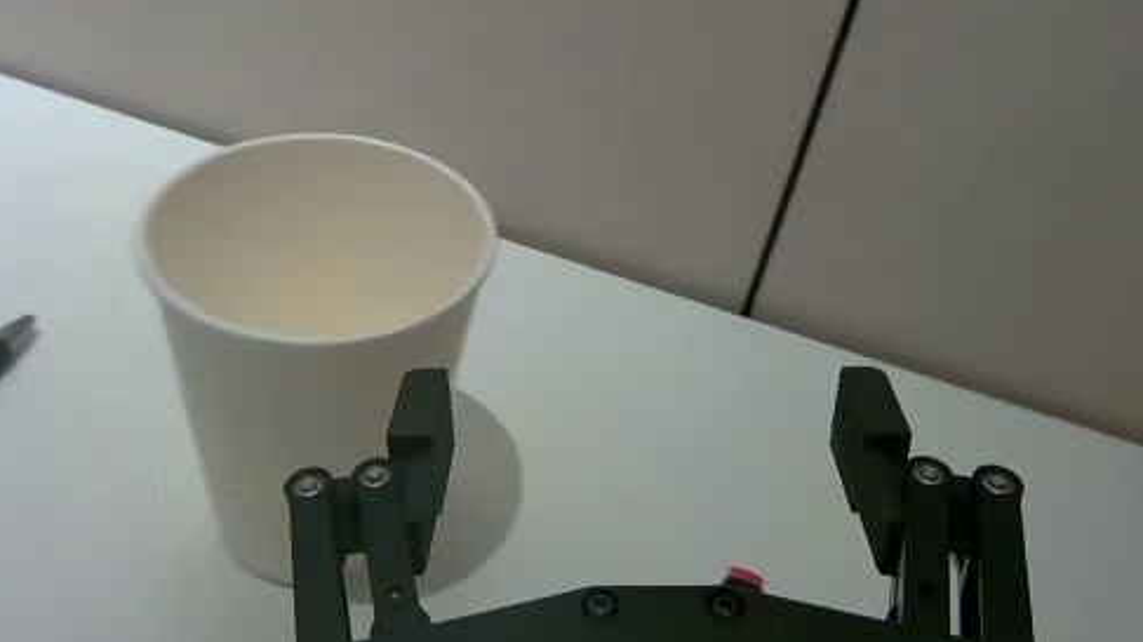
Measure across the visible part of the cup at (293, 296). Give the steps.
Physical size ≈ 9.2 cm
Edges: (192, 428), (407, 149)
Size in pixels = √((407 − 192)² + (428 − 149)²) = 352 px
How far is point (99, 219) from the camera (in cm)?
39.3
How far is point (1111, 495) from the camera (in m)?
0.359
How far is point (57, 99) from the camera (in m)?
0.461
